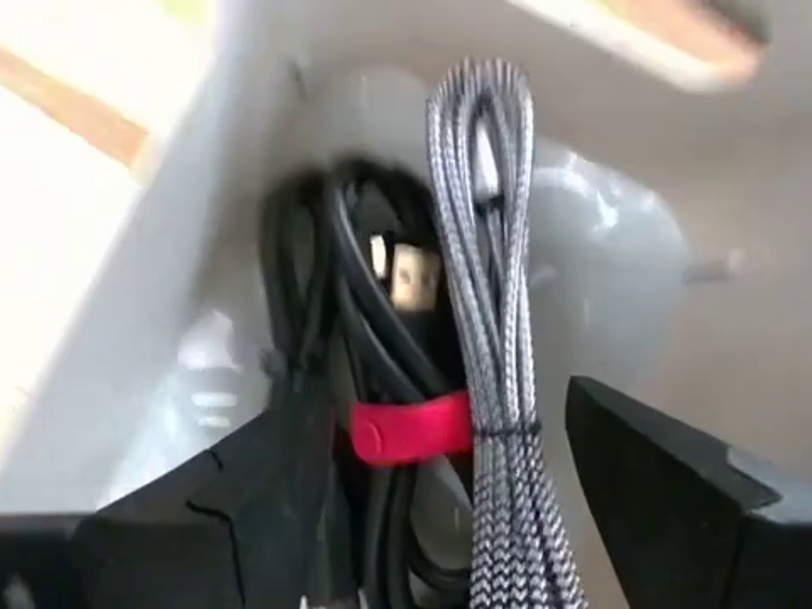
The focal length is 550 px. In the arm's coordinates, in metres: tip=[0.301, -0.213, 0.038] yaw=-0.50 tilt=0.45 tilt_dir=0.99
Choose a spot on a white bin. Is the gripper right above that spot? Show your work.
White bin: at (741, 371)
Spot straight below the gripper: (457, 396)
Error right in the image ≈ 0.092 m
Error up in the image ≈ 0.003 m
Image right, in the arm's axes = (cos(yaw), sin(yaw)) = (cos(-0.50), sin(-0.50)) = (0.878, -0.479)
Image up, in the arm's axes = (-sin(yaw), cos(yaw)) = (0.479, 0.878)
Move = error right × image right + error up × image up = 0.092 × (0.878, -0.479) + 0.003 × (0.479, 0.878) = (0.082, -0.041) m
Goal = tip + move = (0.301, -0.213) + (0.082, -0.041) = (0.383, -0.254) m
Length of the move = √(0.082² + (-0.041)²) = 0.092 m
Lined up (within 0.02 m)? 0.092 ≥ 0.02, so no
